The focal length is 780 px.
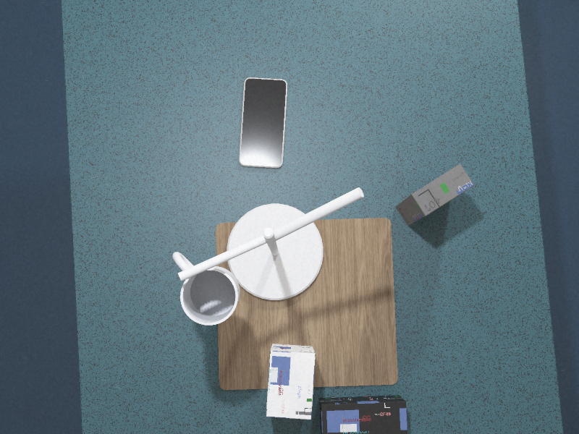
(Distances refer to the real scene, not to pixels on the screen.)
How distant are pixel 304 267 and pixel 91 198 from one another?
376mm

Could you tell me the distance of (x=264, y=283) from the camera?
1.277 metres

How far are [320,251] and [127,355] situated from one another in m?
0.361

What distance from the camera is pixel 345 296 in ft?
4.229

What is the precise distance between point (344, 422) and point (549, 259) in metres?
1.185

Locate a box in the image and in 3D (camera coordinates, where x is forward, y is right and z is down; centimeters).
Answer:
(290,381), at (112.7, 0.2, 23.9)

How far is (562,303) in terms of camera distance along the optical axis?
216.4cm

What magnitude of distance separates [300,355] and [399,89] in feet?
1.617

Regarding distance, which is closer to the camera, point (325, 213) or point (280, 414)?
point (325, 213)

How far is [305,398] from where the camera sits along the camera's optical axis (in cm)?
112.5

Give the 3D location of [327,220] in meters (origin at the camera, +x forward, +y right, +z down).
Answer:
(1.301, 0.064, 0.005)

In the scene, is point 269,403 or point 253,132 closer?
point 269,403

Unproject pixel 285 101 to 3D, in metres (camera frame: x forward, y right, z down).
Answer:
(1.315, -0.007, -0.195)

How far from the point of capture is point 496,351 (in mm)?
1284

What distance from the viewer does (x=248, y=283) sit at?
1.277 meters

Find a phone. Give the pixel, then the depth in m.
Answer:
(263, 123), 1.311 m

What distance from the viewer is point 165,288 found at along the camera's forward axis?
1.293 metres

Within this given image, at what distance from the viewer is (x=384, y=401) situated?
1215mm

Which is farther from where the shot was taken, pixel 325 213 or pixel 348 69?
pixel 348 69
